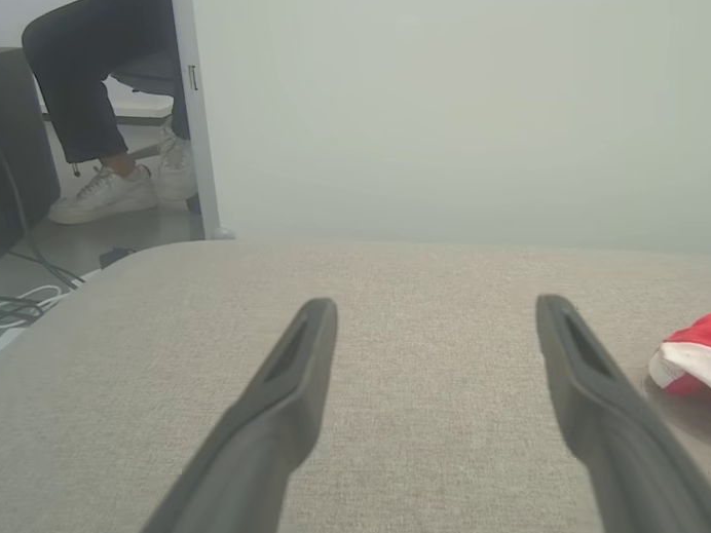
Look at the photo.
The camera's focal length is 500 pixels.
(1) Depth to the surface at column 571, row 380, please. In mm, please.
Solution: Maybe 77 millimeters.
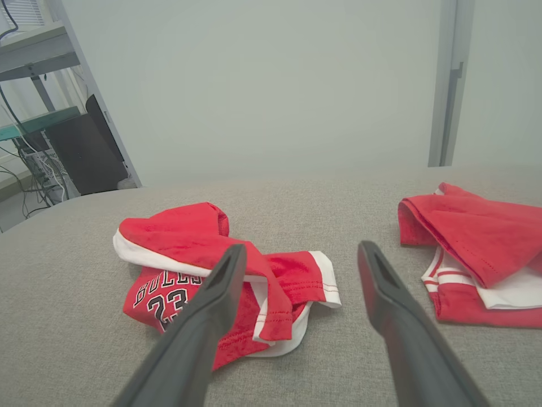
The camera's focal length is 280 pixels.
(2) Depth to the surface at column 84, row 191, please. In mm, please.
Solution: Maybe 1553 millimeters.
